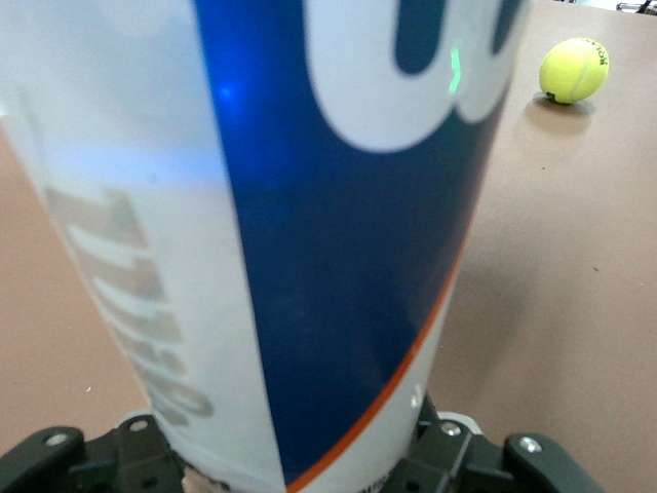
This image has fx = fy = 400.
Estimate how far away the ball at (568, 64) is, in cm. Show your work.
True size ≈ 6.8 cm
Endpoints: (552, 48), (595, 92)
Size in the image = √((595 - 552)² + (92 - 48)²) = 62 px
Depth = focal length · true size / size in the image = 400 · 6.8 / 62 = 43.9 cm
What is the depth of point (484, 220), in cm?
30.1
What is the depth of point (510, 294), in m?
0.247
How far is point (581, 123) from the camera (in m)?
0.431
